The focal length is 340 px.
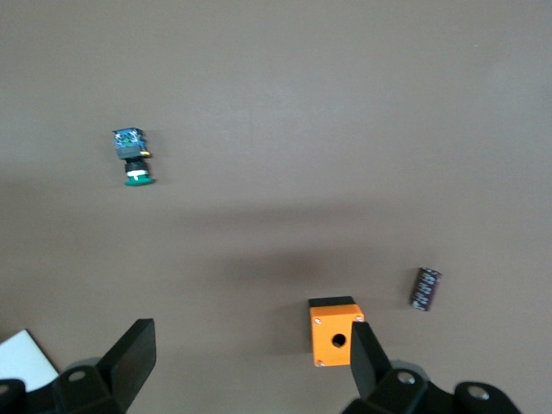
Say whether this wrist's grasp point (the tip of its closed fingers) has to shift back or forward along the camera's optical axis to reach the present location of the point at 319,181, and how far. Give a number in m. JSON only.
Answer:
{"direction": "forward", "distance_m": 0.340}

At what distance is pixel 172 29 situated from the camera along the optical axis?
0.466m

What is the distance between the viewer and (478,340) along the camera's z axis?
552mm

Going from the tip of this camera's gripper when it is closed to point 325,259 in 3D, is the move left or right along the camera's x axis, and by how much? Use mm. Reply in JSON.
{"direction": "right", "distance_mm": 85}

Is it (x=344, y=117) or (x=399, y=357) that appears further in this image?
(x=399, y=357)

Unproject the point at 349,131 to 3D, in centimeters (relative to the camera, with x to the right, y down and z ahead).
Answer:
(10.6, -11.4, 49.4)

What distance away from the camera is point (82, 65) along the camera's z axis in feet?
1.544

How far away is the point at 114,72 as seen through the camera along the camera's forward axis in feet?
1.552

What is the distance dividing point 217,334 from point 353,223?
0.280 m

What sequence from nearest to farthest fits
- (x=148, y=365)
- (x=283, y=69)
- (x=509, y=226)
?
(x=148, y=365), (x=283, y=69), (x=509, y=226)

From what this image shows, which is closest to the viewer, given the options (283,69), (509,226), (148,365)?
(148,365)

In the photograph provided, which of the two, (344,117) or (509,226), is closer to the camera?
(344,117)

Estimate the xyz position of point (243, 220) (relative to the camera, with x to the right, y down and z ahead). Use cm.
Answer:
(-5.3, 1.8, 51.0)

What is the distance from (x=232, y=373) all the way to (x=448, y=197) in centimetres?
44.8

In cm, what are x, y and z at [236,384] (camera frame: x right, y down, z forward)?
(-6.9, 29.4, 55.4)

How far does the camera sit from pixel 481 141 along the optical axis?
50.0cm

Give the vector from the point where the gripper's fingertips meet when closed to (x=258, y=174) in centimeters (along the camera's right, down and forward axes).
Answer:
(-1.9, -11.0, 33.6)

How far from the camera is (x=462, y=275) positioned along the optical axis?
0.533 m

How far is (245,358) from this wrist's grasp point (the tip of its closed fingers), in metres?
0.428

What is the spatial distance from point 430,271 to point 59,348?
1.982 ft

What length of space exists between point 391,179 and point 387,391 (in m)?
0.442

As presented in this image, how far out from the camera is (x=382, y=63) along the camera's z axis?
48.0 cm

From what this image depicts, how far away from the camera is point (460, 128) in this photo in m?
0.497

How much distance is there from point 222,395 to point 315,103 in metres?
0.494

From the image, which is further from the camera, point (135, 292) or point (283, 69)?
point (135, 292)

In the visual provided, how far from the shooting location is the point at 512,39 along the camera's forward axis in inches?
18.83

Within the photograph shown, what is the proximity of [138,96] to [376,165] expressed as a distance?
0.364 metres
